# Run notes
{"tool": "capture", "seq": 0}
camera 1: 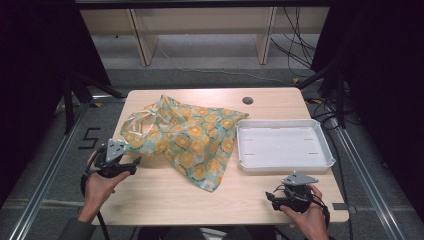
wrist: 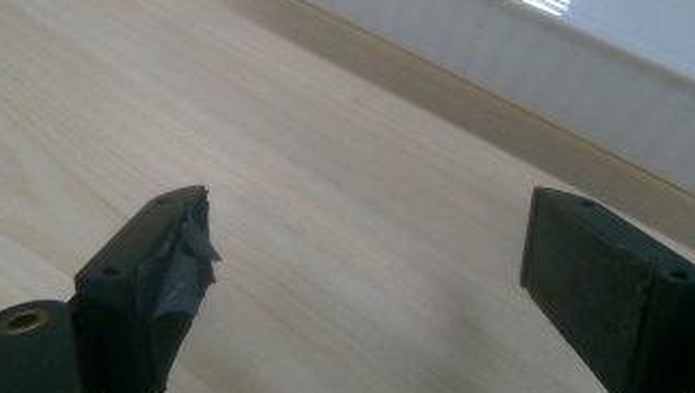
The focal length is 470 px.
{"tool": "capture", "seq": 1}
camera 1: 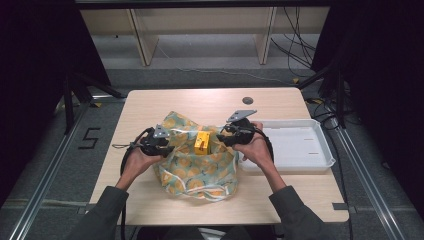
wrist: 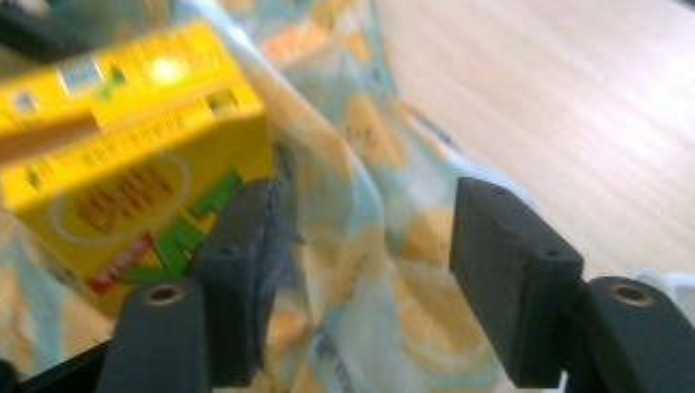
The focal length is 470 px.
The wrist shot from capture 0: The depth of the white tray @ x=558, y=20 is 0.116 m.
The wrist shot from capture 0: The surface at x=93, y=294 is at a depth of 0.061 m.
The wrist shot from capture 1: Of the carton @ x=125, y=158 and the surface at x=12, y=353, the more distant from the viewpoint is the surface at x=12, y=353.
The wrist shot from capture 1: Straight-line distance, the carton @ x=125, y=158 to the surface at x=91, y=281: 0.049 m.
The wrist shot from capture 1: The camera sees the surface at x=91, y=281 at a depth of 0.139 m.
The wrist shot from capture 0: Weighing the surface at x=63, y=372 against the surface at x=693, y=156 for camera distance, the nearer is the surface at x=63, y=372.
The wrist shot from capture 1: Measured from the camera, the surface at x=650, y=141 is 0.265 m away.
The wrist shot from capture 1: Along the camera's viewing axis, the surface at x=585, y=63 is 0.294 m out.
